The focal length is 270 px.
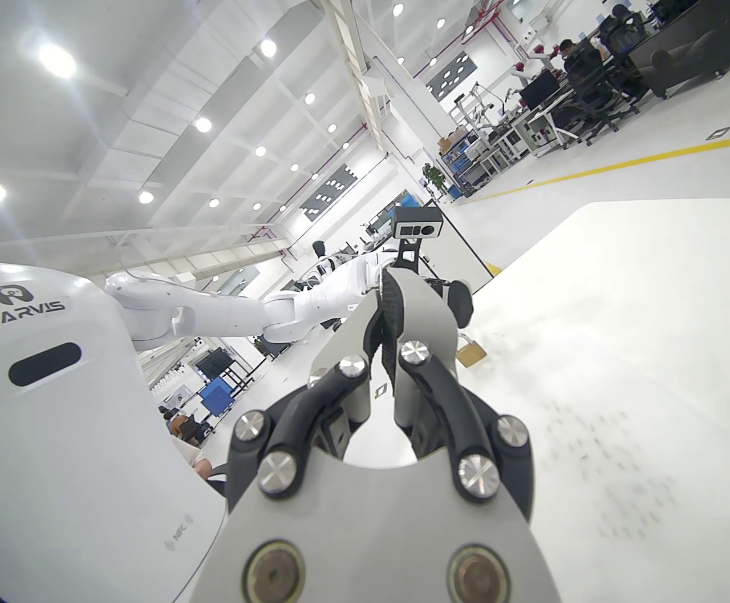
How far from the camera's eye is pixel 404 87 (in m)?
4.864

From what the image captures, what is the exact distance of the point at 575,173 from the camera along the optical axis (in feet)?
9.312

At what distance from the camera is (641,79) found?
2.784m

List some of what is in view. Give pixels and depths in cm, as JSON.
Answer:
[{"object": "small brass padlock", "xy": [470, 352], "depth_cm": 46.1}]

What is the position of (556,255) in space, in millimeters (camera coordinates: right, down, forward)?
(379, -58, 538)

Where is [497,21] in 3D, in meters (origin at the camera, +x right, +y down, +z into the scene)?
(2.779, -5.649, 5.497)

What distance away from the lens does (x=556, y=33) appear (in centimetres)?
449.8

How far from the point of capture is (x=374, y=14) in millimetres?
4072

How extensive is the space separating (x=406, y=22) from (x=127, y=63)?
15.624 feet

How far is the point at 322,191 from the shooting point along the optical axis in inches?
237.74

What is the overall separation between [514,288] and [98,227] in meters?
4.721

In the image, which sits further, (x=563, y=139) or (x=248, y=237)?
(x=248, y=237)

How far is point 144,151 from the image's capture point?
295.0cm

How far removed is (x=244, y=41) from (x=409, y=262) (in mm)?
3782

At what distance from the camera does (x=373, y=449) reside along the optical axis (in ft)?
1.549

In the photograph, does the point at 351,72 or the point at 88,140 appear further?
the point at 351,72

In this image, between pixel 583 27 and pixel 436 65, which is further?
pixel 436 65

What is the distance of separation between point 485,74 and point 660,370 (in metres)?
7.624
